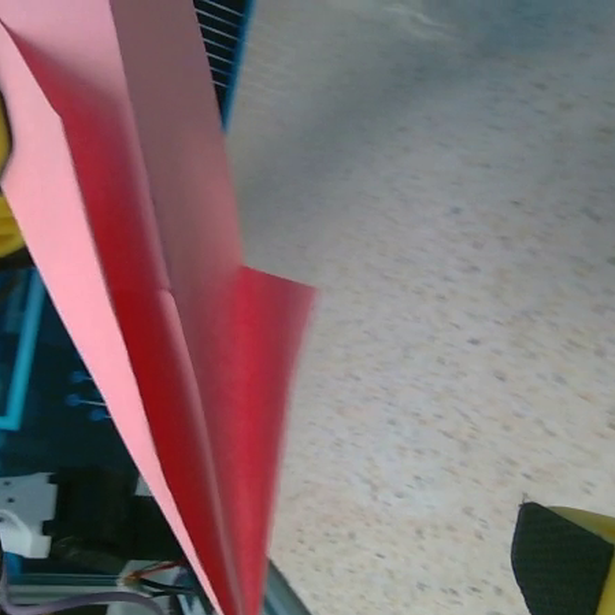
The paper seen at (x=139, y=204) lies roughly 7 cm from the fingertips.
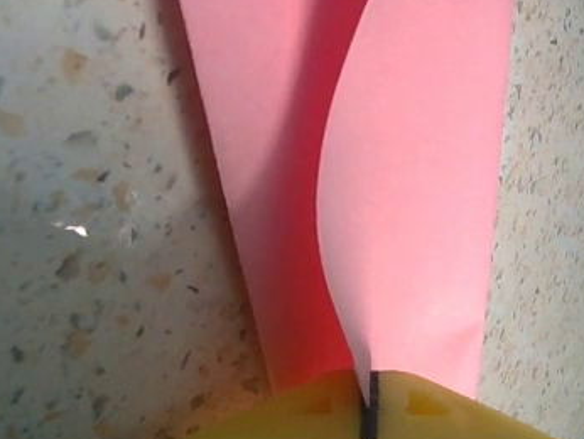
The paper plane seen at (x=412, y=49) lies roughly 6 cm from the fingertips.
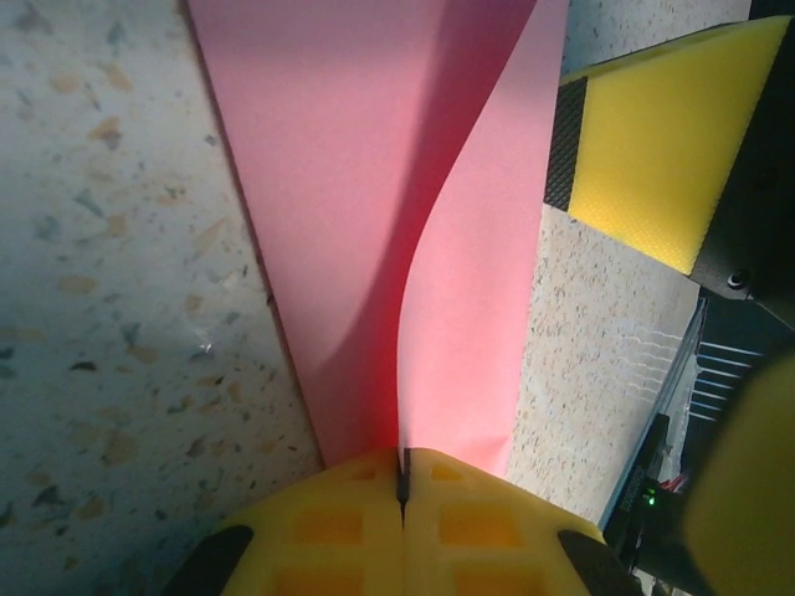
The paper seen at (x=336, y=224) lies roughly 5 cm from the fingertips.
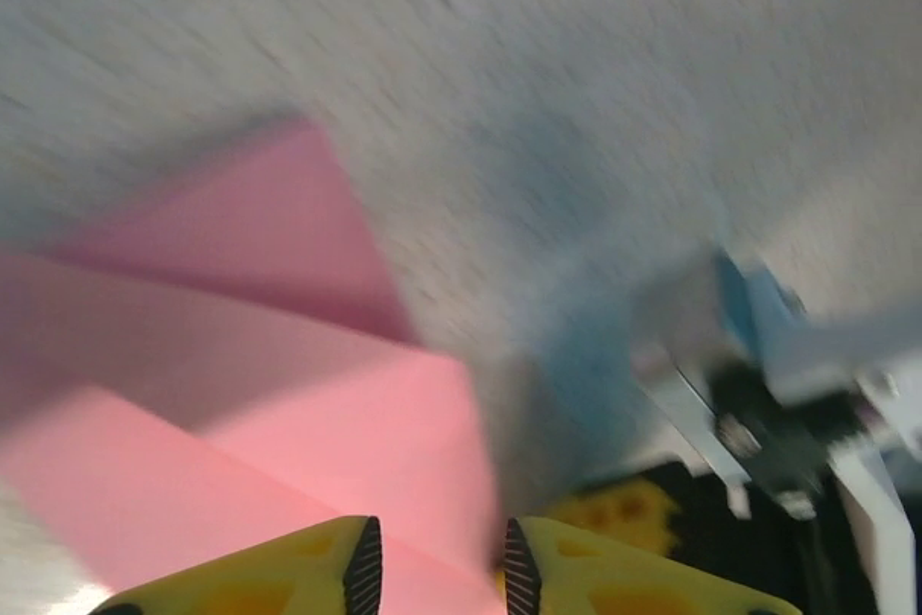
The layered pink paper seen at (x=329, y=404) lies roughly 7 cm from the fingertips.
